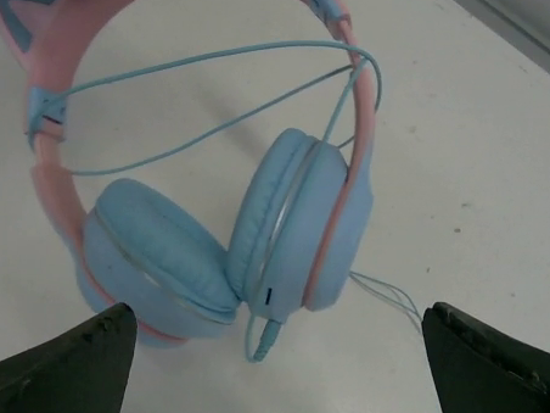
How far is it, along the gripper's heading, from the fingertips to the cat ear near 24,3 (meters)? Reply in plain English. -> Ignoring sideways offset, the cat ear near 24,3 is ahead of the fingertips along the approach axis by 0.161 m.
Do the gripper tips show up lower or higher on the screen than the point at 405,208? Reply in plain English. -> In the 2D image, the gripper tips appear lower than the point at 405,208.
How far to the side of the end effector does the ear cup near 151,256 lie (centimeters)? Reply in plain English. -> To line the gripper up with the ear cup near 151,256, it needs to move 5.2 cm to the left.
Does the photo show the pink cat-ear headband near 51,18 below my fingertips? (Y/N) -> N.
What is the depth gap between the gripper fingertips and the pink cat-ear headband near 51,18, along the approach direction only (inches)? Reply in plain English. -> Along the tool axis, the pink cat-ear headband near 51,18 sits beyond the tool tip by 6.2 in.
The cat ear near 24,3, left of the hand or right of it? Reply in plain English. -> Horizontally, the cat ear near 24,3 is offset from the gripper to the left.
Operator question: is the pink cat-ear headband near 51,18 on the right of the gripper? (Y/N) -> N.
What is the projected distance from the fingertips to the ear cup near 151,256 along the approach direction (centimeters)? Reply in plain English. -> The approach-axis offset between the TCP and the ear cup near 151,256 is 4.9 cm.
